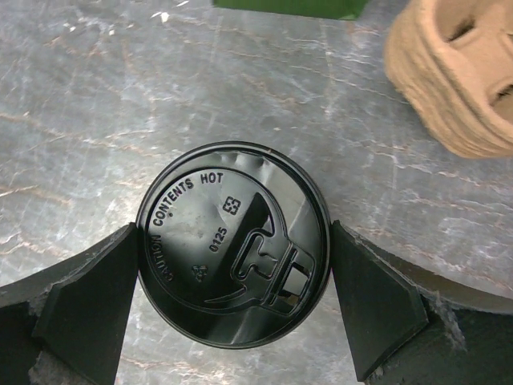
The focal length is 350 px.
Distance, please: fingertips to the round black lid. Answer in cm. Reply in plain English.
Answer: Measured at the fingertips, my distance to the round black lid is 1.5 cm.
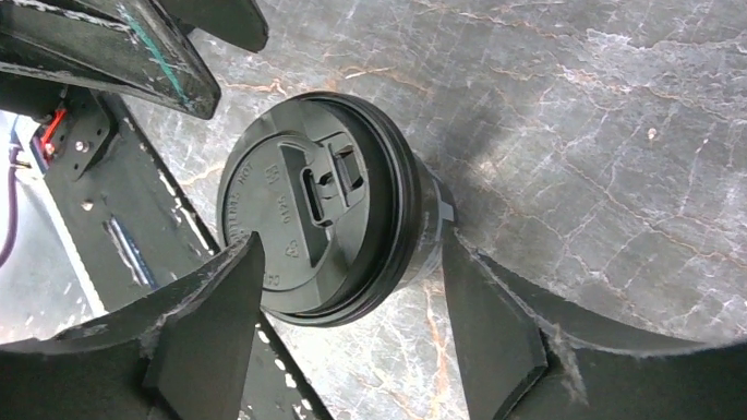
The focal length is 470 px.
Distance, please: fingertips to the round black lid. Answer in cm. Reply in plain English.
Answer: Measured at the fingertips, my distance to the round black lid is 3.5 cm.
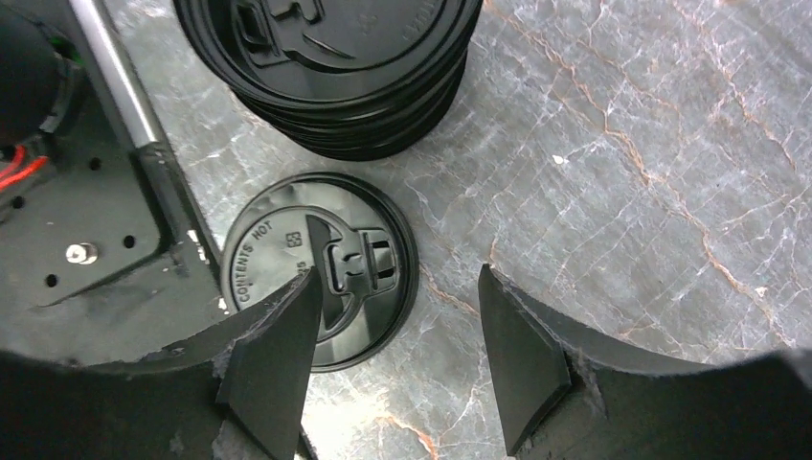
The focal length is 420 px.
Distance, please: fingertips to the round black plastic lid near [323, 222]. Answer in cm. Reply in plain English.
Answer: Measured at the fingertips, my distance to the round black plastic lid near [323, 222] is 4.9 cm.
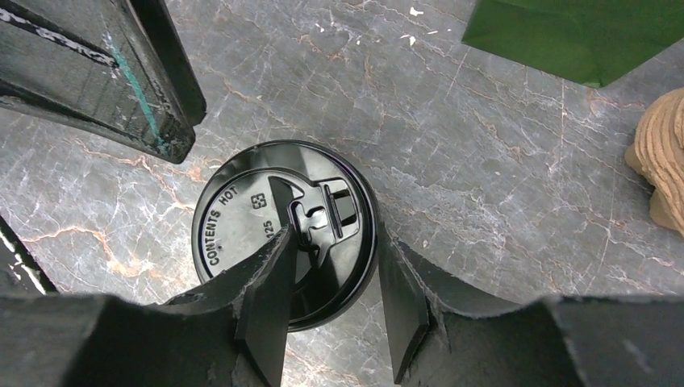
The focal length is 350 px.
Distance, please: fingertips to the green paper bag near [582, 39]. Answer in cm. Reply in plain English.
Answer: Measured at the fingertips, my distance to the green paper bag is 21.1 cm.
